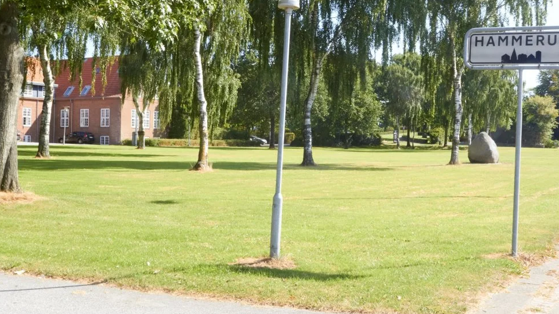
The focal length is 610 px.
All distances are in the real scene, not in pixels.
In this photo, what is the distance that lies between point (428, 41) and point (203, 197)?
72.5ft

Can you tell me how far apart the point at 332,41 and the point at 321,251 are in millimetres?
24272

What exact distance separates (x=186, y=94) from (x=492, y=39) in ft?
82.3

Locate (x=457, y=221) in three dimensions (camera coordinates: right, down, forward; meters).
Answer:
(3.55, 1.29, 12.19)

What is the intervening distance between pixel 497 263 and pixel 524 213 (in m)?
5.93

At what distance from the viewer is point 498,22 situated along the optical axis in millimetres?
33487

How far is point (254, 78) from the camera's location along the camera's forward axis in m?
63.8

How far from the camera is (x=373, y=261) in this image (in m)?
8.13

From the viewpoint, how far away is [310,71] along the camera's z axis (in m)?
32.9

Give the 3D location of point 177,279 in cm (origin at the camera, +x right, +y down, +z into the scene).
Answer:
(-115, 138, 683)

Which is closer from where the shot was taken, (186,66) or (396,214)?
(396,214)

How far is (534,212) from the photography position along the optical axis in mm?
13678

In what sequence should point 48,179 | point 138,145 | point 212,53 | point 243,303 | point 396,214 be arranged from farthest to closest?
point 138,145 > point 212,53 > point 48,179 > point 396,214 > point 243,303

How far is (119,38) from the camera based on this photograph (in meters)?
27.4

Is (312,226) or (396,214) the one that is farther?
(396,214)

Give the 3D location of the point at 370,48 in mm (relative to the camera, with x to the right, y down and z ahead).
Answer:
(4655, -5539, 31389)

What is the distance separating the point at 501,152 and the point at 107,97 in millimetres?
44001

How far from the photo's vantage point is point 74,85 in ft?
252

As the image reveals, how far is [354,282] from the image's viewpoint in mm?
6850

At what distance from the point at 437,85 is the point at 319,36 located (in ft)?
28.5

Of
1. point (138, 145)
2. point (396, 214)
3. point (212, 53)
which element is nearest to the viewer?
point (396, 214)

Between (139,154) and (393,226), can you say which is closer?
(393,226)

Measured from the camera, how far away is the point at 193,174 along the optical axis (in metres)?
23.8
